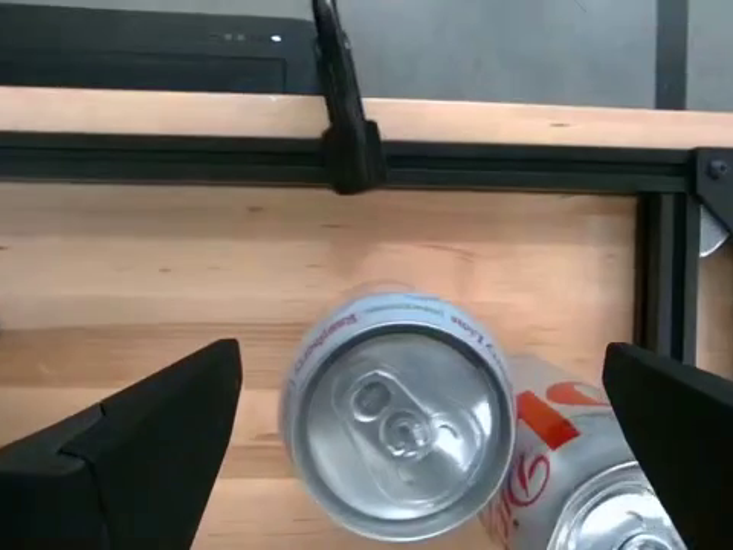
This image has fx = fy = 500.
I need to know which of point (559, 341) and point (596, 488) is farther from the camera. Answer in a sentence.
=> Between point (559, 341) and point (596, 488), the one lying at greater depth is point (559, 341).
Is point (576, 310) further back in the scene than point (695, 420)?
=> yes
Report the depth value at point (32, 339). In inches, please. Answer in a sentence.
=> The estimated depth of point (32, 339) from the camera is 9.4 inches.
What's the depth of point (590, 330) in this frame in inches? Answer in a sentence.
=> In this image, the depth of point (590, 330) is roughly 9.3 inches.
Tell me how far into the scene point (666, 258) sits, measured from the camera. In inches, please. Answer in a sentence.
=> The range from the camera to point (666, 258) is 8.7 inches.
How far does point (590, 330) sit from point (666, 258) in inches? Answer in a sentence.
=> The distance separating point (666, 258) and point (590, 330) is roughly 1.9 inches.
